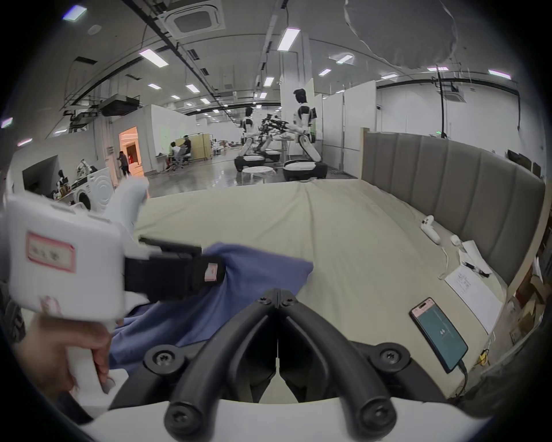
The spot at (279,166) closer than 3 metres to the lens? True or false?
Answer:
False
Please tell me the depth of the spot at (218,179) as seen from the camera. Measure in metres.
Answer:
I'd estimate 3.52 metres.
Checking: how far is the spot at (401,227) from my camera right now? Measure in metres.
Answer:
It's roughly 0.47 metres from the lens.
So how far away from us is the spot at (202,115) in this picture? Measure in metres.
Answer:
It's roughly 6.27 metres from the lens.
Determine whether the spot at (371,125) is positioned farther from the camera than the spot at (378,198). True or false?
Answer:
True
